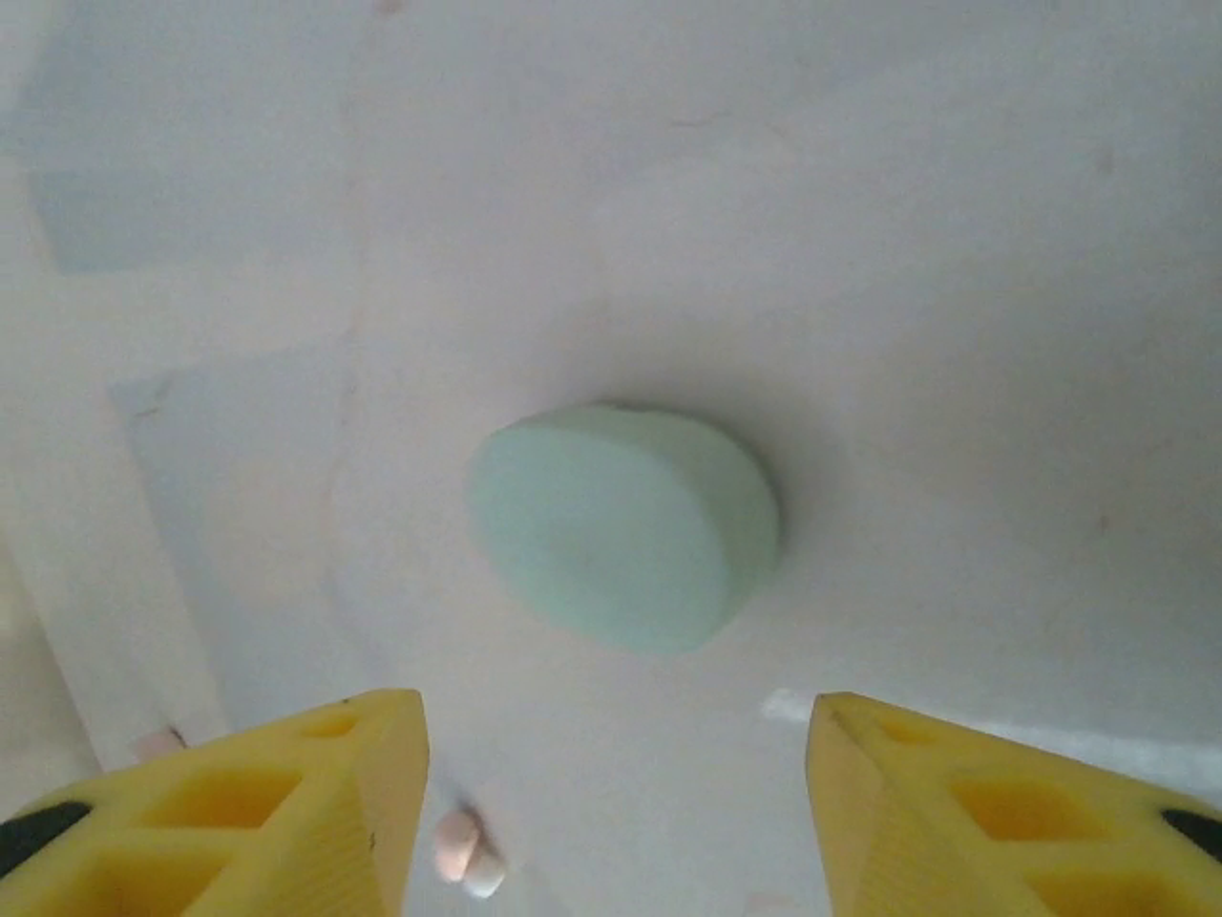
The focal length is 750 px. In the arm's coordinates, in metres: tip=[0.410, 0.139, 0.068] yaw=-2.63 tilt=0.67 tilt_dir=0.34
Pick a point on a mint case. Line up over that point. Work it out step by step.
Mint case: at (627, 520)
Spot straight below the gripper: (756, 606)
Offset right in the picture ≈ -0.021 m
Offset up in the picture ≈ 0.012 m
Picture right, in the arm's axes = (cos(yaw), sin(yaw)) = (cos(-2.63), sin(-2.63)) = (-0.872, -0.490)
Picture up, in the arm's axes = (-sin(yaw), cos(yaw)) = (0.490, -0.872)
Move = offset right × picture right + offset up × picture up = -0.021 × (-0.872, -0.490) + 0.012 × (0.490, -0.872) = (0.024, 0.000) m
Target = tip + move = (0.410, 0.139) + (0.024, 0.000) = (0.434, 0.139) m
Length of the move = √(0.024² + 0.000²) = 0.024 m
Lined up before moving (within 0.02 m)? 0.024 ≥ 0.02, so no
